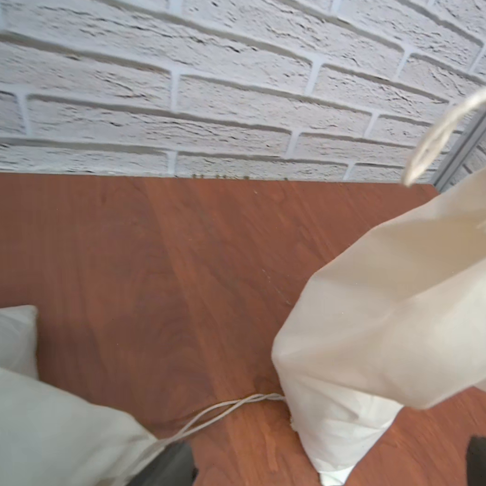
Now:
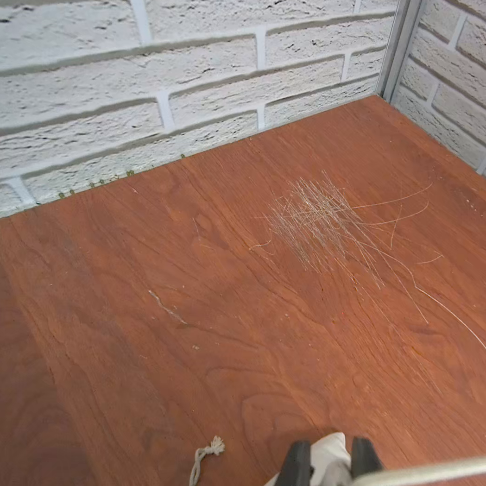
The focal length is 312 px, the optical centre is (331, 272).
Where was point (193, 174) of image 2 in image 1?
[298, 195]
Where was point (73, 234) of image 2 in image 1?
[211, 207]
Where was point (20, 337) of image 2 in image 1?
[166, 270]
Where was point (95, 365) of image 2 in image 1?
[220, 312]
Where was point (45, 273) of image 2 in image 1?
[188, 228]
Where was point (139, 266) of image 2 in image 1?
[257, 248]
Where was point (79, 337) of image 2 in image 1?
[210, 286]
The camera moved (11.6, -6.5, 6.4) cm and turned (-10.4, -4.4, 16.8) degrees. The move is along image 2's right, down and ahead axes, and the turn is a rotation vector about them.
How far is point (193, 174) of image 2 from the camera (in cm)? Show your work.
Same point in image 1: (298, 195)
Lens distortion: small, but non-square pixels can throw off triangulation
Depth by eye ≈ 38.3 cm
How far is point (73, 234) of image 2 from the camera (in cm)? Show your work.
Same point in image 1: (211, 207)
Lens distortion: small
Without the rotation = (211, 207) rotated by (10.4, 4.4, -16.8) degrees = (211, 184)
Disparity in x = 211 - 73 = 138 px
Pixels from centre = 211 - 331 = -120 px
Depth = (focal length × move right - pixels from centre × move ahead) / disparity = (312 × 11.6 - (-120) × 6.4) / 138 = (3619.2 - (-768)) / 138 = 4387.2 / 138 = 31.8 cm
